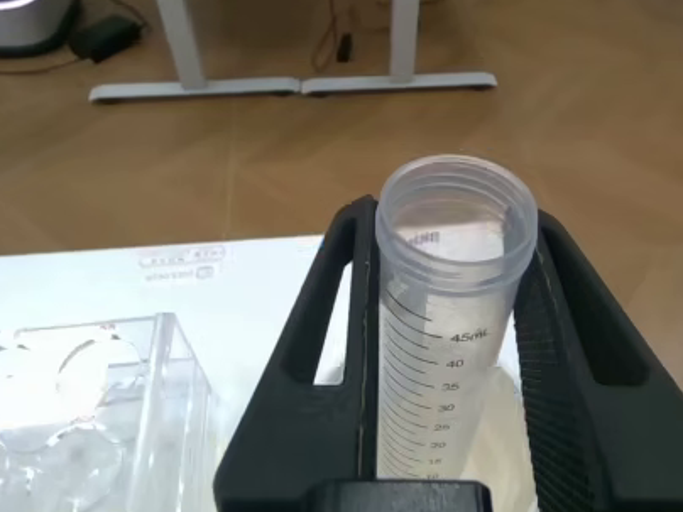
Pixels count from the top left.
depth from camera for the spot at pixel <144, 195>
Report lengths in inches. 55.2 in
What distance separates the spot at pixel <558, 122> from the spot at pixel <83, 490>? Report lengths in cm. 159.2 cm
